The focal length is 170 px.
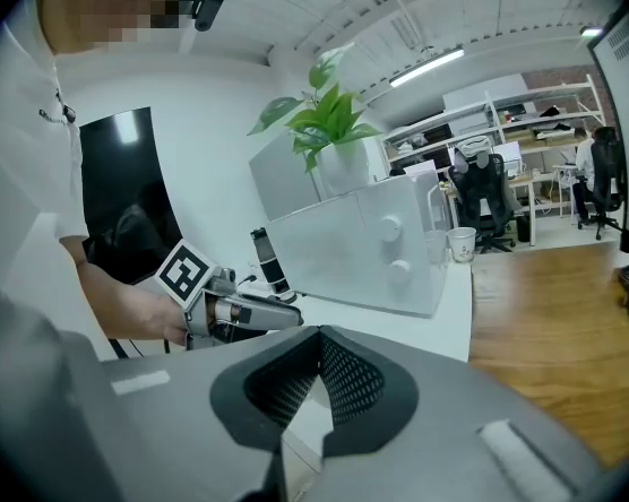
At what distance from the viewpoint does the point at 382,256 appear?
0.931 ft

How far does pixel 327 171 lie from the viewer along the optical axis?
0.278 m

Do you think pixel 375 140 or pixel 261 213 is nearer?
pixel 261 213

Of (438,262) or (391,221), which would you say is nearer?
(391,221)

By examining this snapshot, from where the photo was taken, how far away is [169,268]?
174 millimetres

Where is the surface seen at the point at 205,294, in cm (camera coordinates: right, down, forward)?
(-12.6, 5.1, 17.7)

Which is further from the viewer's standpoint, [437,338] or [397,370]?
[437,338]

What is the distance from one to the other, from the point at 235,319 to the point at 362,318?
0.260 metres

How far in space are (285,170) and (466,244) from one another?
93.1cm

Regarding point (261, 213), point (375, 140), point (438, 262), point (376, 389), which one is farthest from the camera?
point (375, 140)

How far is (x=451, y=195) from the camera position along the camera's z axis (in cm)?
153.1

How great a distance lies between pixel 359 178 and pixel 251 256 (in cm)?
102.4

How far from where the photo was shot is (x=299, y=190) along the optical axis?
3.055 feet

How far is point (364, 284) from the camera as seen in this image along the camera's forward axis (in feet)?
1.117

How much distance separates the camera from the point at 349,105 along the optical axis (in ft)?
0.791

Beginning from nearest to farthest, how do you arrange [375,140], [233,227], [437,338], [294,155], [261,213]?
[437,338], [294,155], [233,227], [261,213], [375,140]

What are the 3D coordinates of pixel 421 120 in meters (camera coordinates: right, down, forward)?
(2.341, -2.892, 2.797)

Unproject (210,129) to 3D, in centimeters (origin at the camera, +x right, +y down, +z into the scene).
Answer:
(-73.4, -84.2, 93.9)

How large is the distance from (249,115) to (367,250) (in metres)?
1.499

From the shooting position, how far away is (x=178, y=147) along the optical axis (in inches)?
32.04

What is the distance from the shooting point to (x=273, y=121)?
177mm

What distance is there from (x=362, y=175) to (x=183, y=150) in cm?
118.9

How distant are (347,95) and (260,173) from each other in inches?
38.82
